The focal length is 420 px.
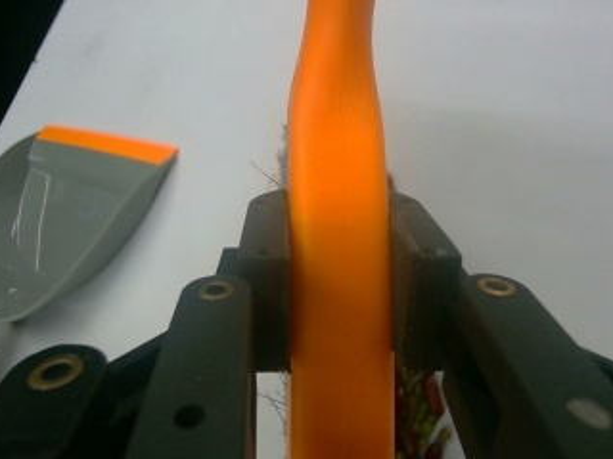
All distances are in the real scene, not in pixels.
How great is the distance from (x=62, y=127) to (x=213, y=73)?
15.9 centimetres

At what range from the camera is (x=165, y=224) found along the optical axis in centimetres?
26.1

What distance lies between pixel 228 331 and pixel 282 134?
0.191 meters

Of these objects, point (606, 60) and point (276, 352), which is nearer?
point (276, 352)

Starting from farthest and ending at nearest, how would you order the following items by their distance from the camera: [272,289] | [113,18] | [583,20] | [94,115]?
[113,18] > [94,115] > [583,20] > [272,289]

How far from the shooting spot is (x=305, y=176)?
0.256ft

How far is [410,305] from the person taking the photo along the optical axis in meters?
0.079

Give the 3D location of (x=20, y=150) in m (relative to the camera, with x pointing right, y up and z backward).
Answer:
(-0.245, 0.068, -0.348)

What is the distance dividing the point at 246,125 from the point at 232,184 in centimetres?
4.0

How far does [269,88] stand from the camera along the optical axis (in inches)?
10.09

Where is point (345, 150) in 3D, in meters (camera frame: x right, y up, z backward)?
(0.007, 0.015, -0.078)

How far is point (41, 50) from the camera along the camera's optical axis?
411 millimetres

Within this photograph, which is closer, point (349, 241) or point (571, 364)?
point (571, 364)

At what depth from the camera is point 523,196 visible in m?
0.173

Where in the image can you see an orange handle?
(340, 142)

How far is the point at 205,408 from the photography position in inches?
1.93

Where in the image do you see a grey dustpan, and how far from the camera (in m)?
(39,240), 0.313 m

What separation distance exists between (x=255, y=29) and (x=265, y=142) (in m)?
0.091

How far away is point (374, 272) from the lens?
0.085m
